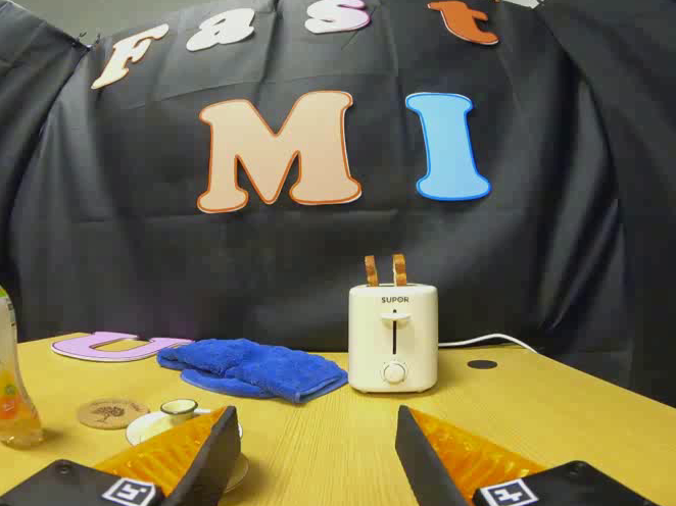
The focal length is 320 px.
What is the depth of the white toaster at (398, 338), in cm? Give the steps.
Physical size ≈ 13.0 cm
Endpoints: (348, 338), (437, 338)
Size in pixels = 437 - 348 = 89 px
Distance = focal length × physical size / size in pixels = 320 × 13.0 / 89 = 46.7 cm
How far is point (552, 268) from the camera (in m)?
0.636
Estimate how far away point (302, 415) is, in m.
0.392
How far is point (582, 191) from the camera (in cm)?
58.9
